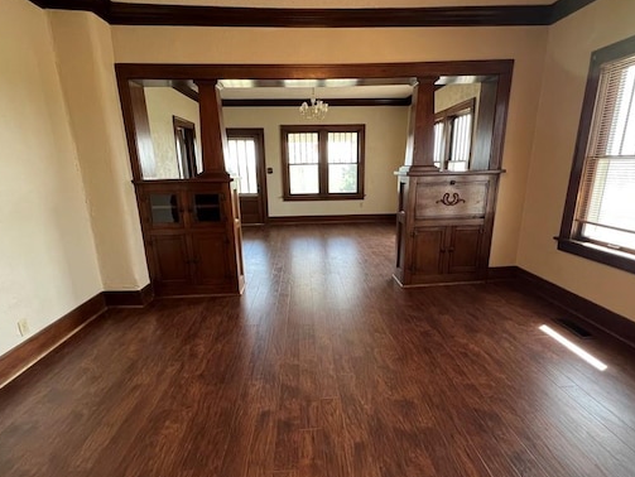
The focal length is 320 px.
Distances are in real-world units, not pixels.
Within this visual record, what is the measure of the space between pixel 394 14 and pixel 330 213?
16.3ft

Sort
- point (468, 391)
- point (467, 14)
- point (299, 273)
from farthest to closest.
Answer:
point (299, 273)
point (467, 14)
point (468, 391)

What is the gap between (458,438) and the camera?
5.25 ft

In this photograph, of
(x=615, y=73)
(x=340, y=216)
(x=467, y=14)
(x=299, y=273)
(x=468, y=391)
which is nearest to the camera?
(x=468, y=391)

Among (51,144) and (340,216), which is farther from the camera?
(340,216)

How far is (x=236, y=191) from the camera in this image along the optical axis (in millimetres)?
3854

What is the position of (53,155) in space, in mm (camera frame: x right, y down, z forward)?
(-2200, -681, 2788)

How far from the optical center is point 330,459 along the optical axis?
1509 mm

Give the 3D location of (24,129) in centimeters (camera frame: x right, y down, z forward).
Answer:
(-219, -81, 252)

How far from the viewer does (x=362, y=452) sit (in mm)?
1541

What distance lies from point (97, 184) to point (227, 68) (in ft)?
5.43

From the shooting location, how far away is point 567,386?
77.3 inches

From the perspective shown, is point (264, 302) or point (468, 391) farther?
point (264, 302)

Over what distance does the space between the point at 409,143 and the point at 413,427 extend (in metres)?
2.86

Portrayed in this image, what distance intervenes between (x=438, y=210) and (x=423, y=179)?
0.38 metres

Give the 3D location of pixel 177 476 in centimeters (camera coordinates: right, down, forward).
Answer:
(-65, 111, 146)

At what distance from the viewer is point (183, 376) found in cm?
220

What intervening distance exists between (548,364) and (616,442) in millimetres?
672

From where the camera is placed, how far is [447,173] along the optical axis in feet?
11.4

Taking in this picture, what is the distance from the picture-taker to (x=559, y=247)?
3101 mm

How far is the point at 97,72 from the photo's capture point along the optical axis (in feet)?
9.65

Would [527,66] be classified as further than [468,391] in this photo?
Yes

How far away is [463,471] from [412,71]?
3306mm
